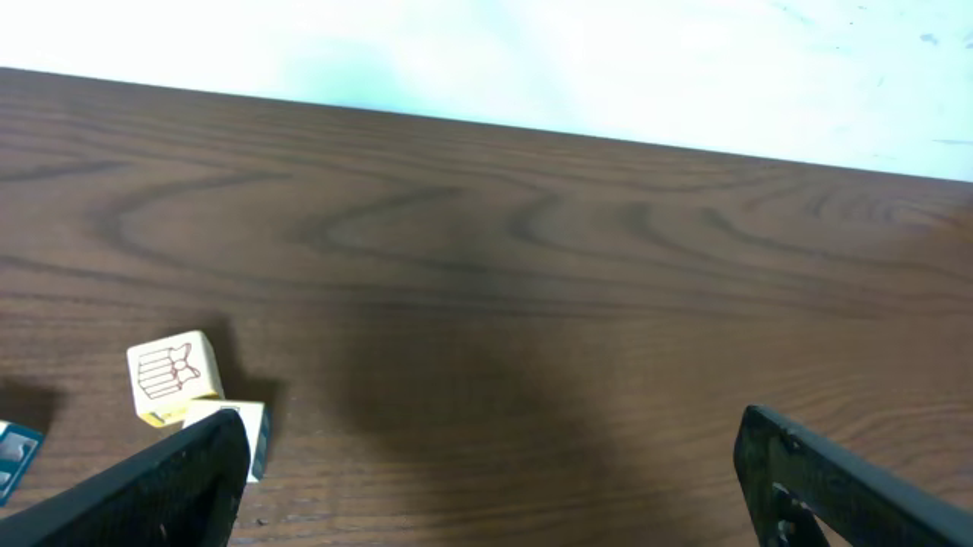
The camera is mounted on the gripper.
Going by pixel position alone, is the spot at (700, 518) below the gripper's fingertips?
yes
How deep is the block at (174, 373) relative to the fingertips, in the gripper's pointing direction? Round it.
10 centimetres
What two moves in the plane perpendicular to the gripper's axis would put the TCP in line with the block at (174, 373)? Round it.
14 centimetres left, then 6 centimetres down
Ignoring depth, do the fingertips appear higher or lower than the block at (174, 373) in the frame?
lower
